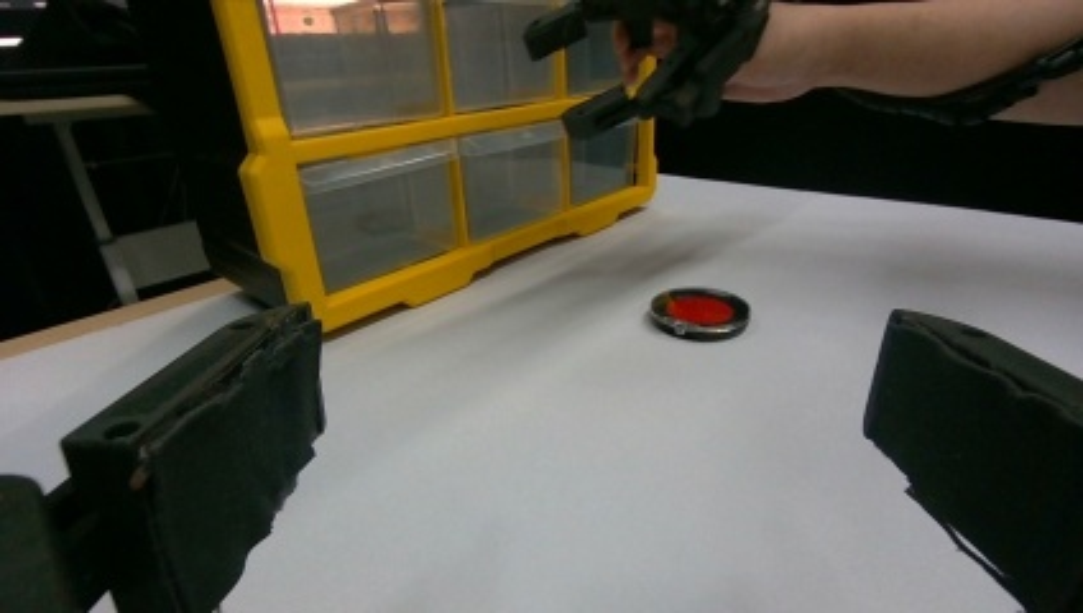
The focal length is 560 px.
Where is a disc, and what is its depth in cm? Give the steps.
Location: (698, 310)
Edge pixels: (649, 308), (746, 320)
Apparent size = √((746 − 649)² + (320 − 308)²) = 98 px
Real size ≈ 5.7 cm
Depth = focal length × real size ÷ apparent size = 560 × 5.7 ÷ 98 = 32.6 cm
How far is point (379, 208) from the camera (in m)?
0.360
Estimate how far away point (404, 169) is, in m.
0.355
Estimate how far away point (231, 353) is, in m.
0.076
